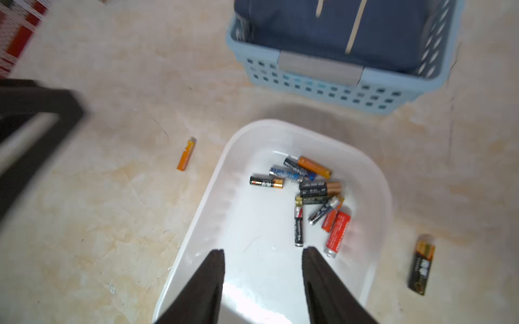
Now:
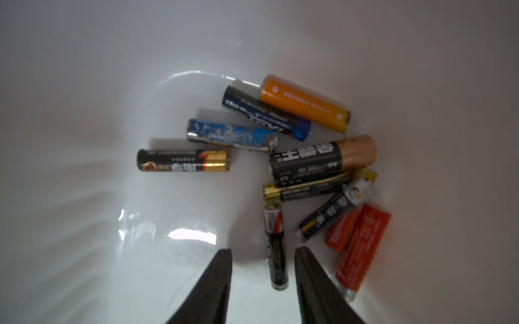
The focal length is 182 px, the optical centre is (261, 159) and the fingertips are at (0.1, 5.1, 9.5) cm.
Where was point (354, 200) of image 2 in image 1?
[332, 204]
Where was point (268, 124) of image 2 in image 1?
[299, 172]
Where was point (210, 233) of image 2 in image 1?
[273, 215]
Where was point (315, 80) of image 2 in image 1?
[318, 159]
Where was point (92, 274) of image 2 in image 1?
[219, 224]
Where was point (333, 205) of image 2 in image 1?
[324, 207]
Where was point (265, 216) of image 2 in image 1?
[295, 210]
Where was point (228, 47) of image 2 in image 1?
[287, 144]
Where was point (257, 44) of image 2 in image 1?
[297, 145]
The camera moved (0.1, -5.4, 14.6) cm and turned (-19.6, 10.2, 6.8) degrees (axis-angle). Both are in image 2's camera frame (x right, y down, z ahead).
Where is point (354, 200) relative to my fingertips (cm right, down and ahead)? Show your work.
Match in image 1: (332, 204)
Lens distortion: small
Corrected for the turn = (332, 204) rotated by (19.6, -10.2, -6.8) degrees = (297, 134)
Disparity in y = 134 - 200 = -66 px
Pixels from centre = 134 - 159 = -25 px
Depth = (focal length · move down - pixels from centre · move ahead) / disparity = (182 · (-5.4) - (-25) · 14.6) / (-66) = (-982.8 - (-365)) / (-66) = -617.8 / (-66) = 9.4 cm
Right of the camera = (x - centre x) · depth / focal length = (354 - 261) · 9.4 / 182 = 4.8 cm
Down from the camera = (y - centre y) · depth / focal length = (200 - 159) · 9.4 / 182 = 2.1 cm
From the fingertips = (right, down, depth) - fingertips = (4.8, 2.1, 9.4) - (0.1, 5.1, 9.5) = (4.7, -3.0, -0.1) cm
Is that point where the fingertips would close? no
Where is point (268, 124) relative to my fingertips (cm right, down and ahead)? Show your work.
Match in image 1: (299, 172)
Lens distortion: small, but non-square pixels can throw off triangulation
Depth ≈ 8.9 cm
Right of the camera = (x - centre x) · depth / focal length = (268 - 261) · 8.9 / 182 = 0.3 cm
Down from the camera = (y - centre y) · depth / focal length = (124 - 159) · 8.9 / 182 = -1.7 cm
From the fingertips = (right, down, depth) - fingertips = (0.3, -1.7, 8.9) - (0.1, 5.1, 9.5) = (0.2, -6.8, -0.6) cm
Is that point where the fingertips would close? no
